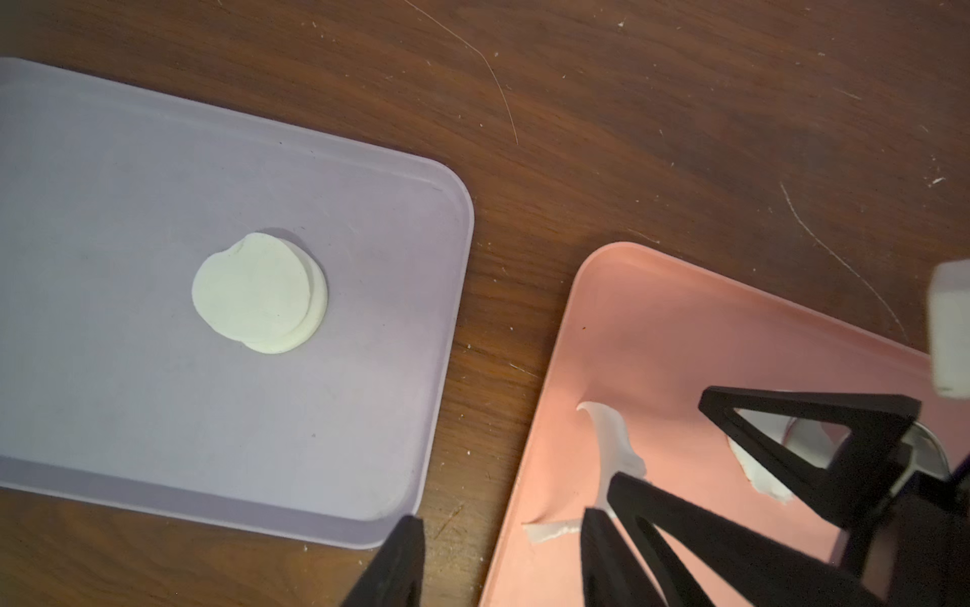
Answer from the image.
**Homework: given the wrist camera view, must the robot's hand move up or down to point directly at the dough at (250,285)? Reply in plain English.**
In the wrist camera frame, the gripper points at the dough at (250,285) by going up.

**I need the distance from the fingertips to the tray at (149,418). Reply in plain English.**
The tray at (149,418) is located 22.7 cm from the end effector's fingertips.

**Which way is the dough at (250,285) from the fingertips, left or right, and how far? Reply in plain English.**
The left-right offset of the dough at (250,285) with respect to the end effector is 14.1 cm to the left.

**What's the distance from my viewpoint to the dough at (250,285)? Reply in plain English.**
The estimated depth of the dough at (250,285) from the camera is 20.4 cm.

